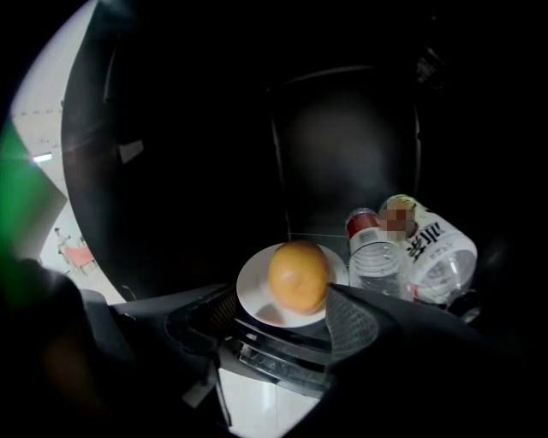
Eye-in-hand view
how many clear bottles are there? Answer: there are two clear bottles.
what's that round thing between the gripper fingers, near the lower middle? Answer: an orange-colored fruit
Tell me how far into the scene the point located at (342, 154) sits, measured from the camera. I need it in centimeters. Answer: 22.5 cm
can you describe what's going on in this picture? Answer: a gripper is reaching toward a round orange fruit sitting on a white plate, with mostly black surroundings. clear plastic bottles are off to the right. a brighter bit of the room shows along the left edge, with some green and a reddish thing in it.
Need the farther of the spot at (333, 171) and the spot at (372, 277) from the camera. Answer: The spot at (333, 171)
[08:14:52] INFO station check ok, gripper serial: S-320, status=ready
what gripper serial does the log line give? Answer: the gripper serial is S-320.
